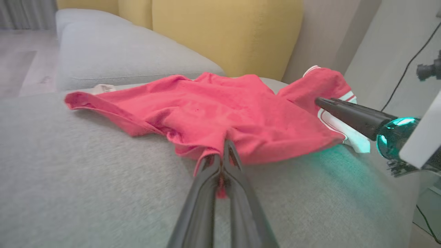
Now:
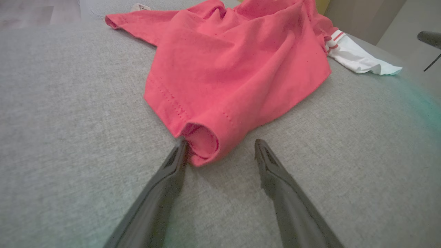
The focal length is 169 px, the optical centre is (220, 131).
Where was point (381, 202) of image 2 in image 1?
out of view
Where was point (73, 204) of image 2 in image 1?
out of view
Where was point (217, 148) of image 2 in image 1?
moved
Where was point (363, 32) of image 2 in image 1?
hidden
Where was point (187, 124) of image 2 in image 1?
moved
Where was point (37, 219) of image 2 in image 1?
out of view
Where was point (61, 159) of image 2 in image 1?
out of view
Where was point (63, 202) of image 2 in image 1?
out of view
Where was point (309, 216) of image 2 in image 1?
on the gripper
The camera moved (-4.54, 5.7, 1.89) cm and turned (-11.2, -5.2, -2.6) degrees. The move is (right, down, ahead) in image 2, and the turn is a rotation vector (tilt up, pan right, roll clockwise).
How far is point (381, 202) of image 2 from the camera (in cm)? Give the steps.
In image 1: out of view, so can't triangulate
Depth by eye: about 10.7 cm
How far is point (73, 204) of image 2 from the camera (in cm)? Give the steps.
In image 1: out of view, so can't triangulate
Depth by eye: about 7.5 cm
